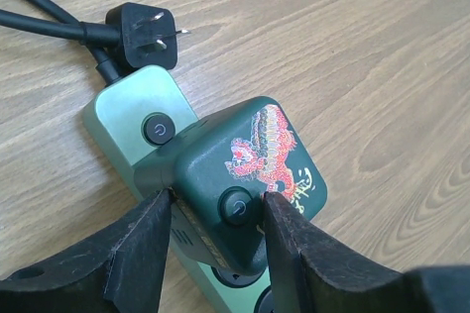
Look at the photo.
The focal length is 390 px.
- fingertip proximity the black plug at 148,27 or the green power strip at 115,115: green power strip
